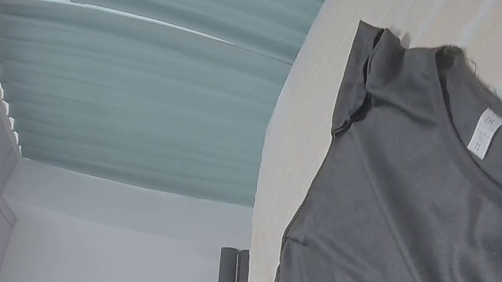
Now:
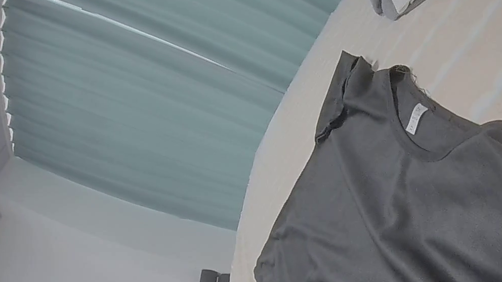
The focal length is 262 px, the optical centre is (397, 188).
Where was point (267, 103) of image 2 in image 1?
[275, 76]
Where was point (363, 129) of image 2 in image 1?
[397, 130]
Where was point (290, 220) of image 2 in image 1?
[309, 226]
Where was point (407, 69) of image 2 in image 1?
[459, 52]
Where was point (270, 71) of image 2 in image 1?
[277, 41]
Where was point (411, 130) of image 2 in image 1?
[478, 151]
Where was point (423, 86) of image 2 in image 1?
[489, 80]
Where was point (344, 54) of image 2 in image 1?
[363, 25]
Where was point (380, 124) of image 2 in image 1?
[424, 129]
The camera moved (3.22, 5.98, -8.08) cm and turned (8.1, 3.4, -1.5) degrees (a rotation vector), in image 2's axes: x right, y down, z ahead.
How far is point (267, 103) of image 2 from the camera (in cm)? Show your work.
Match in image 1: (275, 76)
Lens distortion: too large to triangulate
Depth by eye: about 162.7 cm
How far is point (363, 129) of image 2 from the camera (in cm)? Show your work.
Match in image 1: (397, 130)
Lens distortion: small
Without the rotation = (397, 130) rotated by (-8.1, -3.4, 1.5) degrees = (383, 168)
Parallax in y = 168 - 129 = 39 px
Pixels from centre = 168 - 188 = -20 px
Depth = (focal length * move down - pixels from centre * move ahead) / parallax = (262 * 5.98 - (-20) * (-8.08)) / 39 = (1566.76 - 161.6) / 39 = 1405.16 / 39 = 36.0 cm
